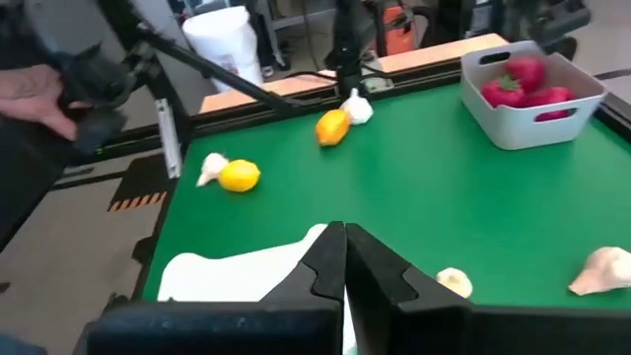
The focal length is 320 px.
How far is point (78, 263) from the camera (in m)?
1.653
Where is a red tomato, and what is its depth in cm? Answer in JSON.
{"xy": [525, 65], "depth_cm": 51.9}
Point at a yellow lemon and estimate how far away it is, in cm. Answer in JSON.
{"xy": [240, 176], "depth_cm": 51.3}
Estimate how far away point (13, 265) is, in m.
1.733
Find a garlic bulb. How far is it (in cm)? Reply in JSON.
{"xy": [358, 107], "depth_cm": 59.4}
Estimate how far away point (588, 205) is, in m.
0.404
